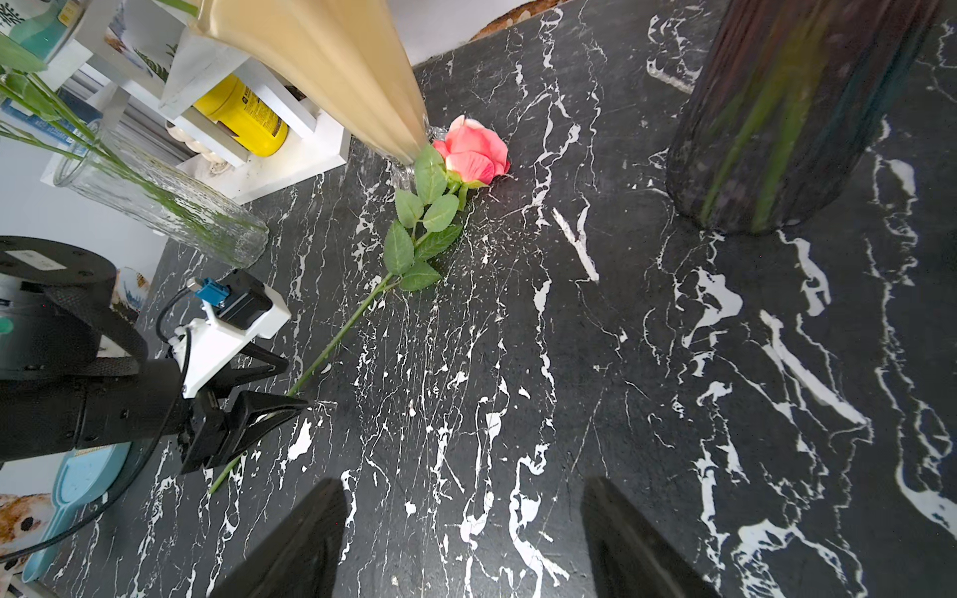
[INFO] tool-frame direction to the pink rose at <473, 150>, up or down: up
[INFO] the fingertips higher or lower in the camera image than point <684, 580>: higher
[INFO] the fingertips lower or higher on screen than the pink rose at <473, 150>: lower
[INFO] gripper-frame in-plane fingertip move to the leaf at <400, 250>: left 75 millimeters and down 25 millimeters
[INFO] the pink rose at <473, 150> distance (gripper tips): 298 millimeters
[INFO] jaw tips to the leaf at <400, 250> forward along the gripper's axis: 279 millimeters
